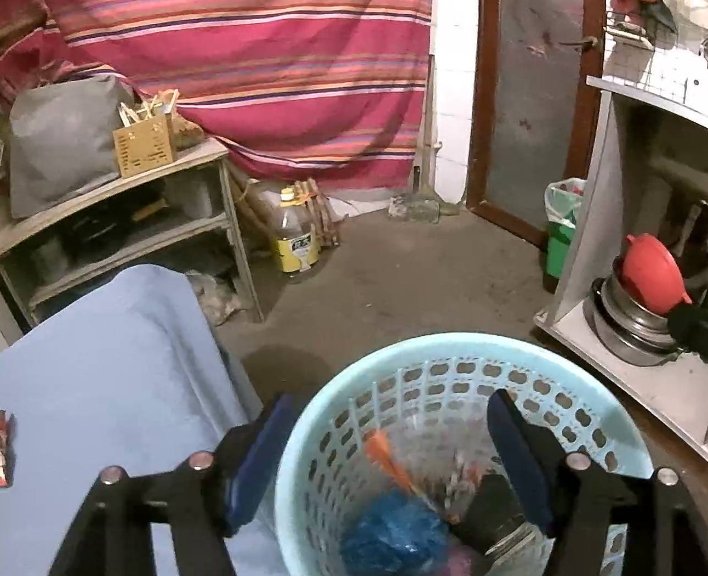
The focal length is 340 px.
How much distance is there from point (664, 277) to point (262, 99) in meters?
1.33

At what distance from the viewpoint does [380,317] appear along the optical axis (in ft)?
3.50

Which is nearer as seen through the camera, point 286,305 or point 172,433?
point 172,433

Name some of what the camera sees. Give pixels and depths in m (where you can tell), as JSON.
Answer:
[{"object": "bench", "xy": [112, 371], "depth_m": 0.264}, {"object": "clear bag", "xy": [431, 469]}, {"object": "basket", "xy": [331, 392], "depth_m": 0.218}]

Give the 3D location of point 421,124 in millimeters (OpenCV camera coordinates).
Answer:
(316, -809, 1505)

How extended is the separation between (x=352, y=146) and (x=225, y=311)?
85.4 centimetres

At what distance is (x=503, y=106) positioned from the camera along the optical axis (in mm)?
1256

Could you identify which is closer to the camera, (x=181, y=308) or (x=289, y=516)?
(x=289, y=516)

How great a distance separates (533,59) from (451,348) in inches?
55.74

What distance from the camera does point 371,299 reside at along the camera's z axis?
44.88 inches

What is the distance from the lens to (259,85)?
103.8 cm

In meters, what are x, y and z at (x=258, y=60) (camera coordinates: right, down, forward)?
(-0.362, -0.817, 0.980)

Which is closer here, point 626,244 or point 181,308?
point 181,308

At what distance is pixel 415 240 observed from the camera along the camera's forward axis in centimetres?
146.4

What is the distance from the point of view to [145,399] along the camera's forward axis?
24.1 centimetres

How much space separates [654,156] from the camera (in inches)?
18.08

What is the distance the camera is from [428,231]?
1522 millimetres

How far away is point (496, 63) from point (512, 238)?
84.3 centimetres
